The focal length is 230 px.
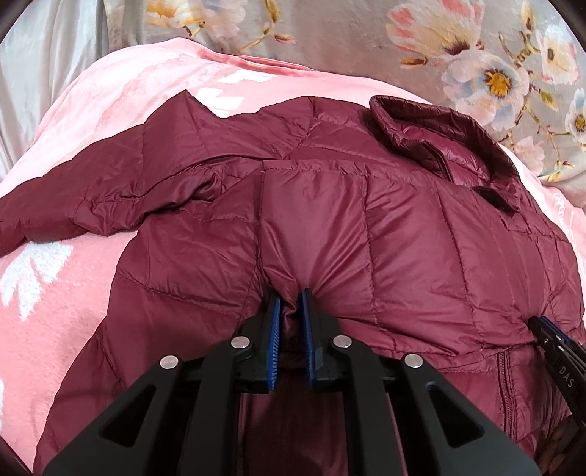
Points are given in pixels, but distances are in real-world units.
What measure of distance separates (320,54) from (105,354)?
0.531 metres

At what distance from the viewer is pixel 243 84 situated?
0.332m

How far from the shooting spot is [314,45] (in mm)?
343

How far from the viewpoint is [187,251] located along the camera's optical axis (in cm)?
12.0

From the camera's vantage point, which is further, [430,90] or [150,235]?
[430,90]

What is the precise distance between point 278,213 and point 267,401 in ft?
0.311

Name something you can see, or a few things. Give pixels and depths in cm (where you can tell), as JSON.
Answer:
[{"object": "maroon quilted puffer jacket", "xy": [365, 202], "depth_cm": 13.9}, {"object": "grey floral bedspread", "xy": [365, 25]}]

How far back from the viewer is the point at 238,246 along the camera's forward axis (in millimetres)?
123

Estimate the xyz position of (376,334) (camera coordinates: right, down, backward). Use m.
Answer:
(0.040, 0.046, -0.100)

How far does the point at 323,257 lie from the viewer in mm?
119

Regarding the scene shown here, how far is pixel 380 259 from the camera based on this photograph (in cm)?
11.8

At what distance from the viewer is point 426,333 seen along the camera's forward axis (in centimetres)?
9.7

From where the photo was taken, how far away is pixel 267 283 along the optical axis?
113 millimetres

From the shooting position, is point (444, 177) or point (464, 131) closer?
point (444, 177)

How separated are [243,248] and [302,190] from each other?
49 mm

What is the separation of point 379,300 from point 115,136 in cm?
30.7

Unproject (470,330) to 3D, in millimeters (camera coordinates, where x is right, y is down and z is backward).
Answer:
(100, 52, -96)

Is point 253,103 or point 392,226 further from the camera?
point 253,103
